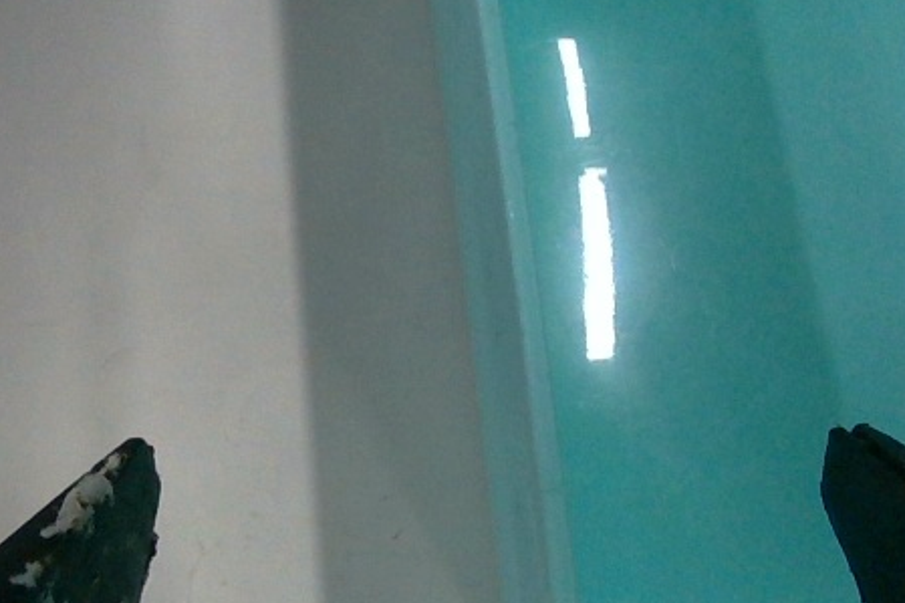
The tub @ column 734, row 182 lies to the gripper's right.
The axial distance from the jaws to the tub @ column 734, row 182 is 0.138 meters.
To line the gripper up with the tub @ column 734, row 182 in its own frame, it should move 0.079 meters right and 0.023 meters down.
